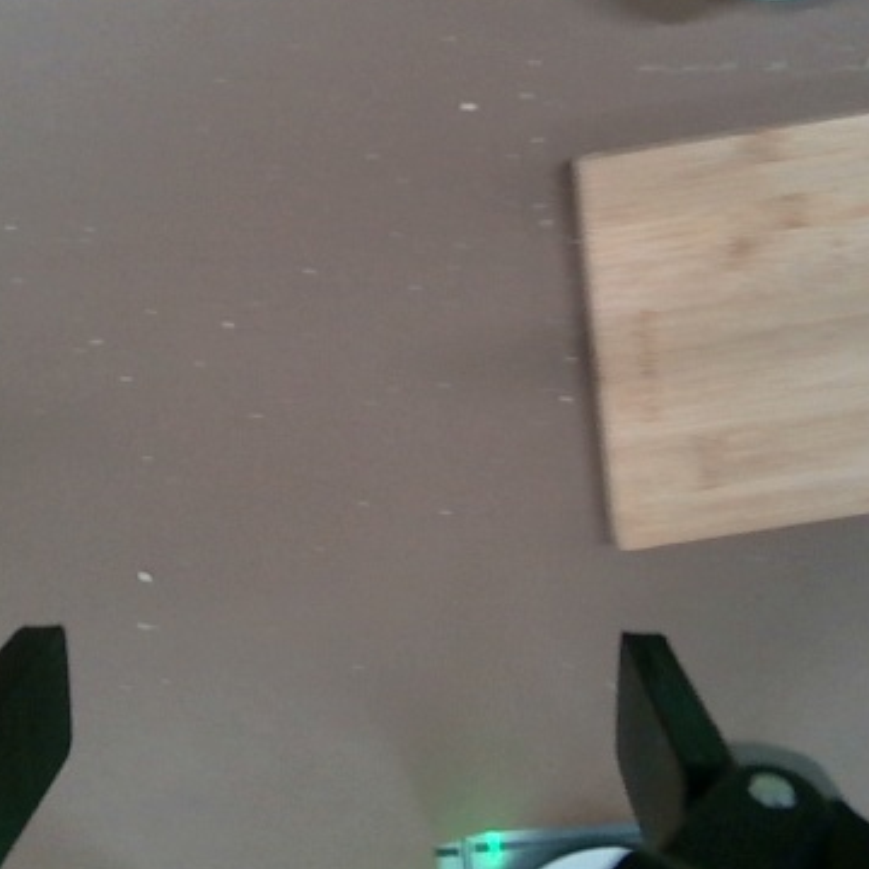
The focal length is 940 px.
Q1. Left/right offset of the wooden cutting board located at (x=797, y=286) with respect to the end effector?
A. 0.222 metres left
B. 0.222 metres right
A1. B.

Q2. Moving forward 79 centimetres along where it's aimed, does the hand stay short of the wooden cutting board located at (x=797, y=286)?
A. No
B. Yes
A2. A.

